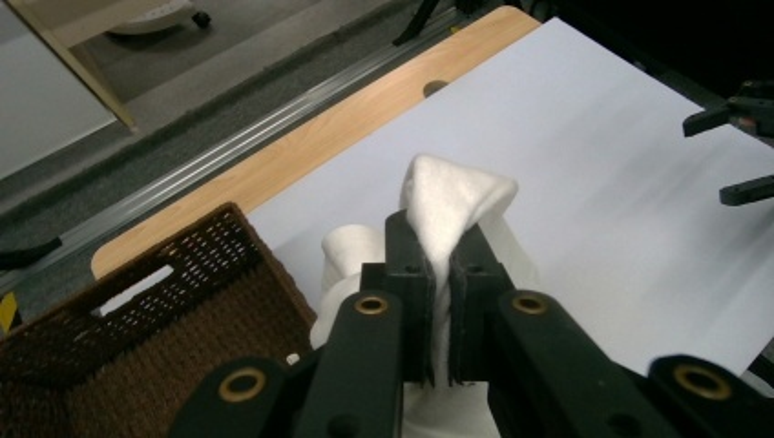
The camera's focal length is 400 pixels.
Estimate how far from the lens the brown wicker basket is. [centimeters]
40.2 cm
